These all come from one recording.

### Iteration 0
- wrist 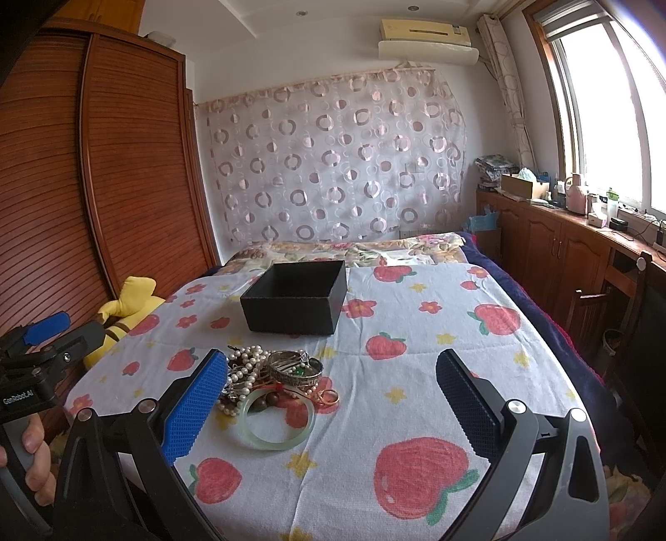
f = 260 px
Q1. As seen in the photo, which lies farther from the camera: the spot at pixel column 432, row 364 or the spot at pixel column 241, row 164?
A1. the spot at pixel column 241, row 164

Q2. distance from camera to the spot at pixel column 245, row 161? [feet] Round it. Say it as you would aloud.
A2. seven feet

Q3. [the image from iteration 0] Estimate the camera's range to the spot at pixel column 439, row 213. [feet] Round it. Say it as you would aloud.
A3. seven feet


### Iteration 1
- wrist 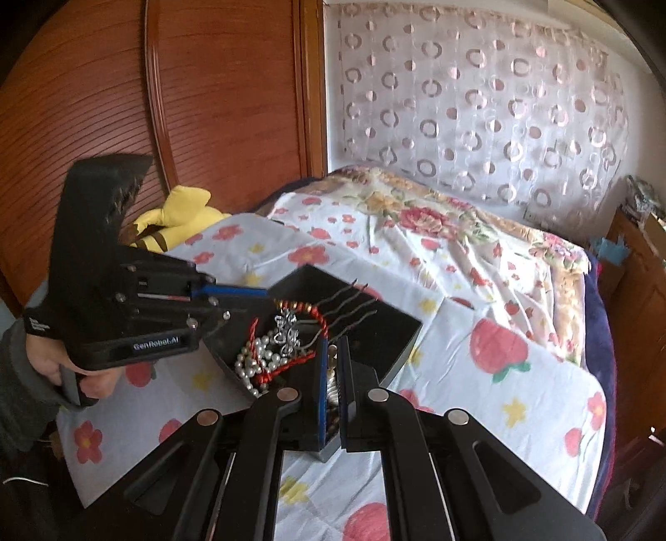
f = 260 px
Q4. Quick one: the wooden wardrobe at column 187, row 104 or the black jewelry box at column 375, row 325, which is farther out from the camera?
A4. the wooden wardrobe

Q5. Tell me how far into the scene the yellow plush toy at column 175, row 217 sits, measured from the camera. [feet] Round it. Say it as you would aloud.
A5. two feet


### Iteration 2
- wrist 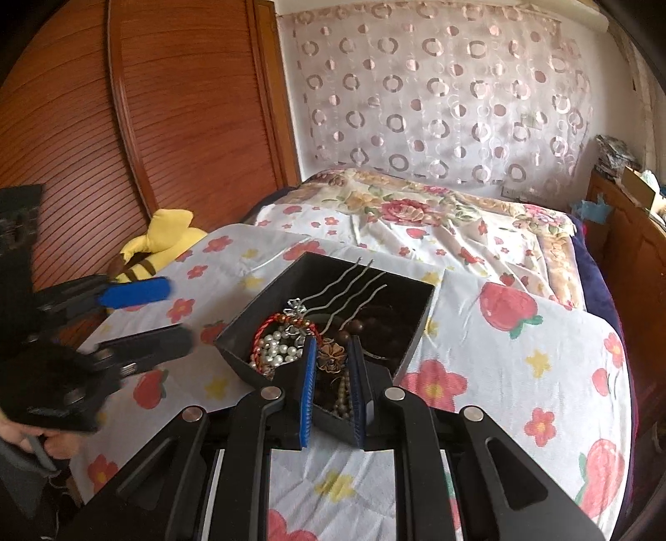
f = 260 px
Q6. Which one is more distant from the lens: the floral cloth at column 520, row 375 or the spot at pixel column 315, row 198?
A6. the spot at pixel column 315, row 198

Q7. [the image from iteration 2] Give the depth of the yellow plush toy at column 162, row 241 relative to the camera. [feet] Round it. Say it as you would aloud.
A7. two feet

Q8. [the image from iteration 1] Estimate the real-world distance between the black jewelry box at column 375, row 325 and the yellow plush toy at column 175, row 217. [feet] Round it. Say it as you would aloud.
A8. two feet

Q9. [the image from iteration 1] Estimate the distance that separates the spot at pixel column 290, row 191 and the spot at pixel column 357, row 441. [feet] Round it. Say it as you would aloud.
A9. four feet

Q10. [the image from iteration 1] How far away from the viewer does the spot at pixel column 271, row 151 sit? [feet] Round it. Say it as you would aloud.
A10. three feet

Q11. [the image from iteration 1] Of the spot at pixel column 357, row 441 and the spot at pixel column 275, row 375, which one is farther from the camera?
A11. the spot at pixel column 275, row 375

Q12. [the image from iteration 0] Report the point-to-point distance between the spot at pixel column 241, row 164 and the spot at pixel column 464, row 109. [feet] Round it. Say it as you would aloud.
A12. seven feet

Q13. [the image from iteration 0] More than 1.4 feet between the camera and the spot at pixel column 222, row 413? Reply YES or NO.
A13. NO

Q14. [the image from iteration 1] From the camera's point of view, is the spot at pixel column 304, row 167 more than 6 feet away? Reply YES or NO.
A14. NO

